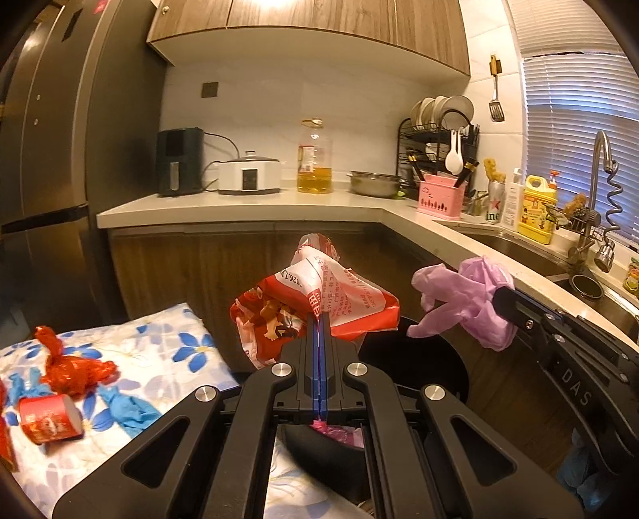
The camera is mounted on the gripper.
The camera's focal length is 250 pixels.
Which one is closer up, the surface at (142, 309) or the surface at (306, 377)? Reply in plain English.
Answer: The surface at (306, 377) is closer to the camera.
Report the point-to-point distance between the surface at (335, 160) and the surface at (529, 258). Reply in plain English.
Answer: That's roughly 39.8 in.
Of the surface at (335, 160) and the surface at (289, 226), which one is farther from the camera? Reply in plain English.
Answer: Looks like the surface at (335, 160).
is the surface at (393, 201) nearer to camera compared to the surface at (391, 205)
Answer: No
Say the depth of the surface at (529, 258). Reply in plain English.
Answer: That's 23.0 in.
